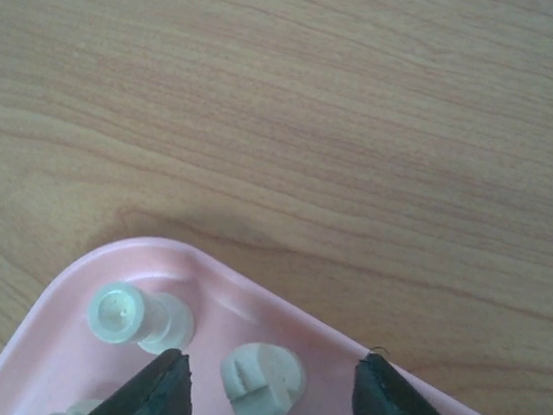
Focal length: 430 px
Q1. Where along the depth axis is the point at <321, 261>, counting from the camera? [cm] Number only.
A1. 12.2

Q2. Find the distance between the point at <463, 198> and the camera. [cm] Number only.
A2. 12.2

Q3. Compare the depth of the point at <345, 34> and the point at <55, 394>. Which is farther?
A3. point at <345, 34>

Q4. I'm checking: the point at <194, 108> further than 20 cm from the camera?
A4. nope

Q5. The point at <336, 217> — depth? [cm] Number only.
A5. 12.6

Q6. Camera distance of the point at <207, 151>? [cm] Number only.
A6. 14.0

